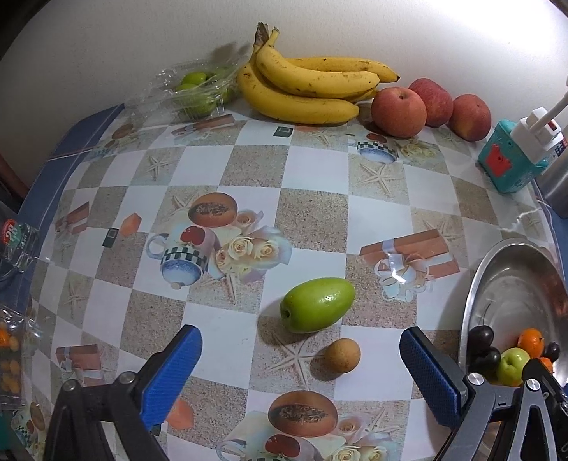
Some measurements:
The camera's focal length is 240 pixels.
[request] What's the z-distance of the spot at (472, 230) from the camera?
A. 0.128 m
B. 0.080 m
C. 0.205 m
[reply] C.
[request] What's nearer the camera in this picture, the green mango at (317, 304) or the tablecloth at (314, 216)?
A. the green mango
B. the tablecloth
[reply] A.
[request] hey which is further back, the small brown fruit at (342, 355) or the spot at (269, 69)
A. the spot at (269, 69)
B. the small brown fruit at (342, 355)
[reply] A.
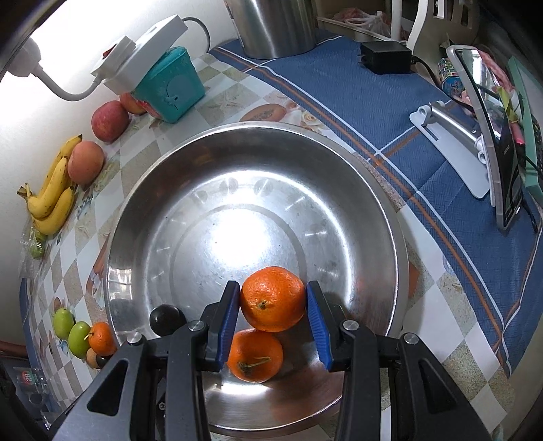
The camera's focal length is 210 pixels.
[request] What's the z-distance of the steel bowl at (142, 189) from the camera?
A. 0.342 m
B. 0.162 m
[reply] B.
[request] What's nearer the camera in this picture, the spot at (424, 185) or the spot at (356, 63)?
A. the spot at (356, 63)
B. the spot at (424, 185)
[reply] B.
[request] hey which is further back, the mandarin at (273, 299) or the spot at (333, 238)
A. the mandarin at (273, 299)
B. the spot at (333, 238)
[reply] B.
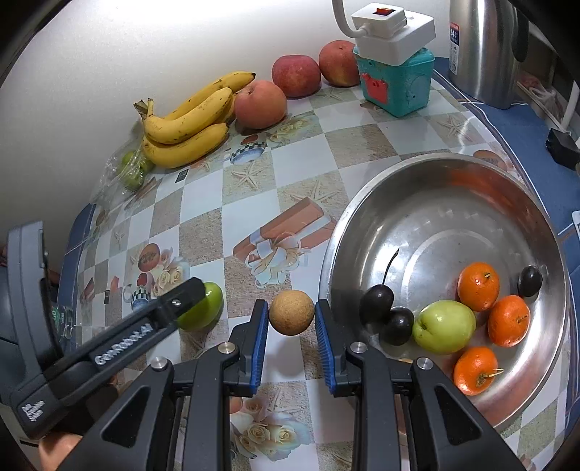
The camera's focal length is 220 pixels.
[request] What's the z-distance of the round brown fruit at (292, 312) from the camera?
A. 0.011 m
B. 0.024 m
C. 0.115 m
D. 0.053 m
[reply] C.
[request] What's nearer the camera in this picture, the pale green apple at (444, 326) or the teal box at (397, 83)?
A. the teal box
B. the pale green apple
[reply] B.
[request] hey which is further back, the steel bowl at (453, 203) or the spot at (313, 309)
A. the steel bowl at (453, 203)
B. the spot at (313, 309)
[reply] A.
